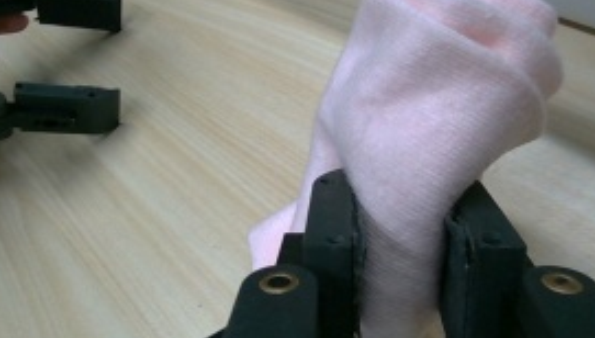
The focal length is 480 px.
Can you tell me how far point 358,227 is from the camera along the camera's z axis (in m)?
0.08

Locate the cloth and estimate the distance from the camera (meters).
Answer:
(438, 126), 0.076 meters

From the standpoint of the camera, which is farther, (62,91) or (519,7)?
(62,91)

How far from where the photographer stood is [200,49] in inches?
9.71

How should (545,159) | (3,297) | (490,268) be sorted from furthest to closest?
(3,297) → (545,159) → (490,268)

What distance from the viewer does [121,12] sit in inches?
11.74

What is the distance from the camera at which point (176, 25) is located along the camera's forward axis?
26.6 cm

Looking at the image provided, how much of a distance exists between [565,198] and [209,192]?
0.425 ft

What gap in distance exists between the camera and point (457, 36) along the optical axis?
72 millimetres

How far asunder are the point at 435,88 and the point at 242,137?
134mm

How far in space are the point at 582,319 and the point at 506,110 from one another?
0.03 metres

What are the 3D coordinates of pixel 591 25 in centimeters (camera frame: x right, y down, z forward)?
(9.9, -4.9, 15.0)

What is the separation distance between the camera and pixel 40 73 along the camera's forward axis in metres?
0.30

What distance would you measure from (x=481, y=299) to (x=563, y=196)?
0.269 ft

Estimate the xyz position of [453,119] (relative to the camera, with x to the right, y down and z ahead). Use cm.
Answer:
(2.5, -0.8, 7.5)

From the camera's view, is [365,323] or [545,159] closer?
[365,323]

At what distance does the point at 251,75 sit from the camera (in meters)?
0.22

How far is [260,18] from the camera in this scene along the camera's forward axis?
23.8cm
